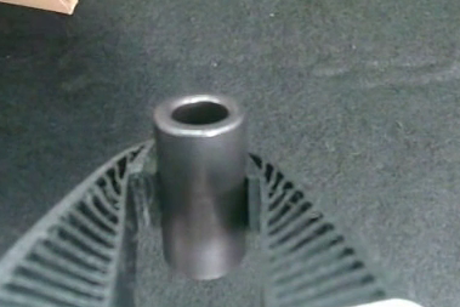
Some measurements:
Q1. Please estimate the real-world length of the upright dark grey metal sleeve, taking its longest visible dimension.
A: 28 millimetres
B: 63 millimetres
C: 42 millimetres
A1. C: 42 millimetres

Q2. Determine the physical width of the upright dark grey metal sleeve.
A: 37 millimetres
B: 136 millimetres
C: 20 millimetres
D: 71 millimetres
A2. C: 20 millimetres

